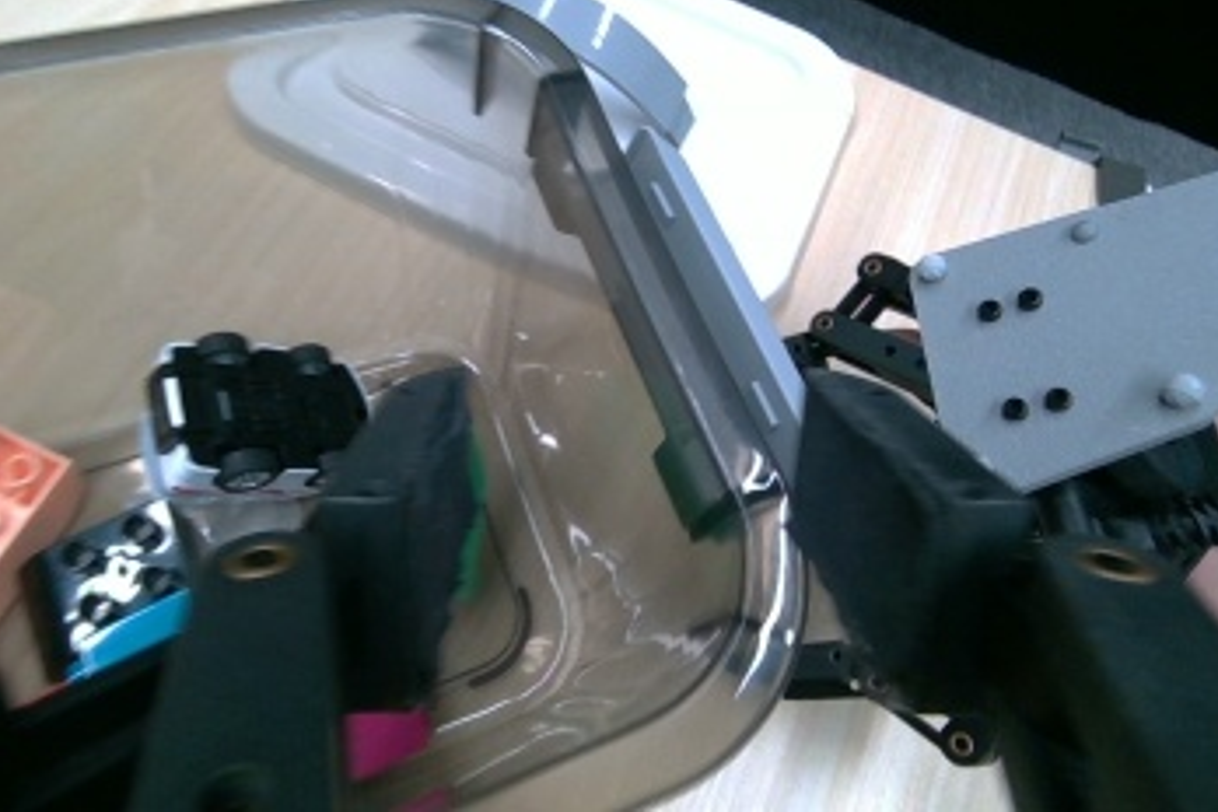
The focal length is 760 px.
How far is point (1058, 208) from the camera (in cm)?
33.0
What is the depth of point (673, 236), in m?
0.169
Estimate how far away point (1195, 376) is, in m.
0.126
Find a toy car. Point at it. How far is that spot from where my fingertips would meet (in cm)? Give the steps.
Where the fingertips would meet: pixel (634, 442), depth ≈ 11.4 cm
Toy car: pixel (257, 411), depth ≈ 20.7 cm
Ahead = object depth − fingertip depth = 20.7 − 11.4 = 9.3 cm
Right of the fingertips ≈ -9.5 cm
Down from the fingertips ≈ -0.2 cm
Total distance = √(ahead² + right² + down²) = √(9.3² + (-9.5)² + (-0.2)²) = 13.3 cm
